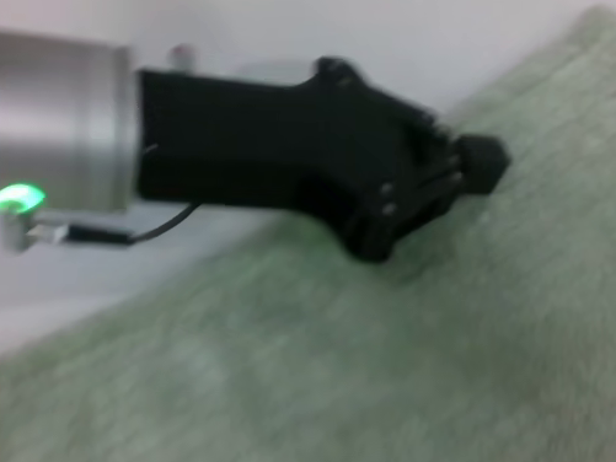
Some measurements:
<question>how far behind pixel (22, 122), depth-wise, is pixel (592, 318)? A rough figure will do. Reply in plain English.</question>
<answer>Pixel (592, 318) sits 0.06 m further back.</answer>
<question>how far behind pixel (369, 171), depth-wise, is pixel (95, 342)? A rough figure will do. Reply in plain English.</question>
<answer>Pixel (95, 342) sits 0.04 m further back.</answer>
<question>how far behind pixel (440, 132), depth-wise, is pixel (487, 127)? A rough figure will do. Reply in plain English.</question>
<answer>Pixel (487, 127) sits 0.04 m further back.</answer>
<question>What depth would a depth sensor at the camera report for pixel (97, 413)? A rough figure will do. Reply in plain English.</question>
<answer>0.28 m, roughly.</answer>
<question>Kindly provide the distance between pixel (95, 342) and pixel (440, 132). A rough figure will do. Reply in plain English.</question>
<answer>It comes to 0.16 m.</answer>
